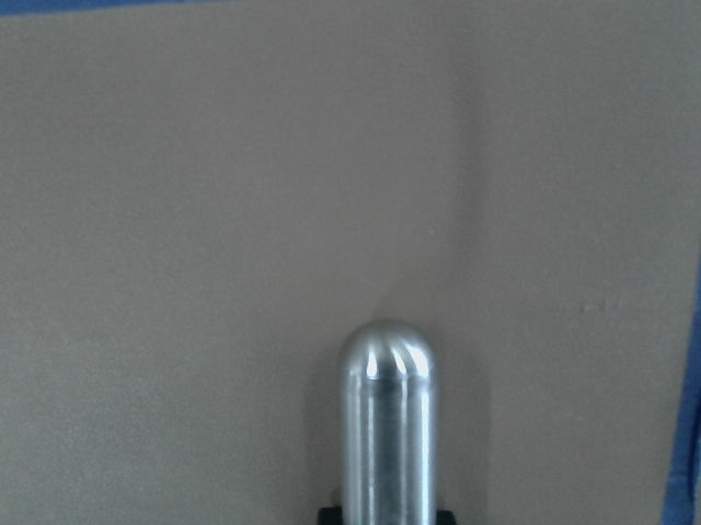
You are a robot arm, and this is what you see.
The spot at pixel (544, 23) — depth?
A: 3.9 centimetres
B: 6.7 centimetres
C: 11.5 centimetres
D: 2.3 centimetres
C: 11.5 centimetres
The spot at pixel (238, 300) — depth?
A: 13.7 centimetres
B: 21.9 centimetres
A: 13.7 centimetres
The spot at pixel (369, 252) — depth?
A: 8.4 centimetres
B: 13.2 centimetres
B: 13.2 centimetres
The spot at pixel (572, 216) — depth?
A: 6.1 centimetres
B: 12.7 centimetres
B: 12.7 centimetres
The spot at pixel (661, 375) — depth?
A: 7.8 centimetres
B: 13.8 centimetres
B: 13.8 centimetres
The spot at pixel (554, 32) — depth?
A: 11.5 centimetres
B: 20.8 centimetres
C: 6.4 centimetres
A: 11.5 centimetres
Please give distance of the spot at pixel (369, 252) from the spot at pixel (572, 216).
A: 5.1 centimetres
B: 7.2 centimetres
A: 5.1 centimetres
